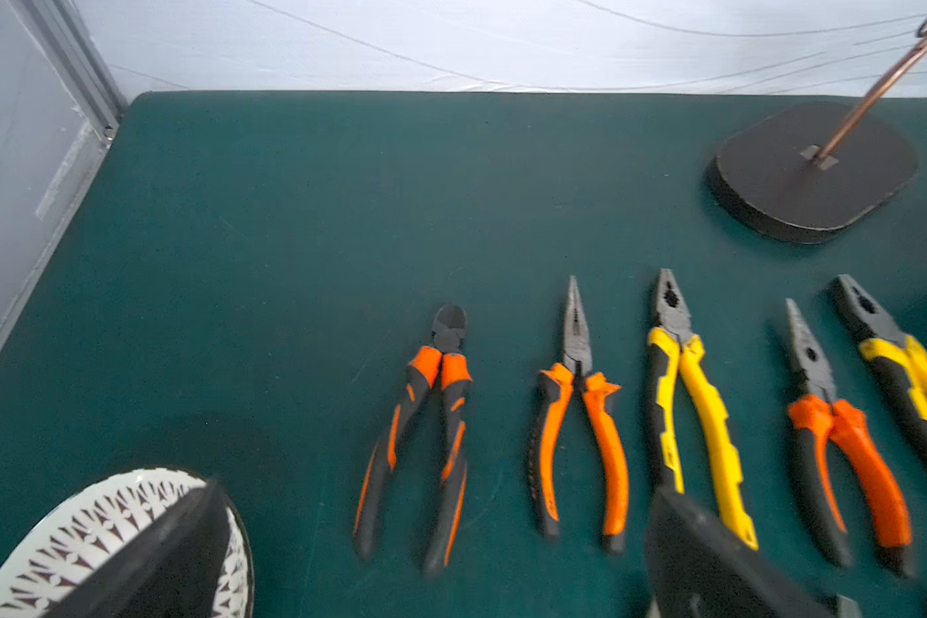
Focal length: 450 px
[request] Which way and how far, horizontally and vertically, to line the fingers up with the white patterned plate at pixel 37,553?
[reply] Just 185 mm left and 118 mm down.
[request] Measured only along the gripper's pointing direction, how far away from the fingertips is the white patterned plate at pixel 37,553?
[reply] Roughly 65 mm ahead of the tips.
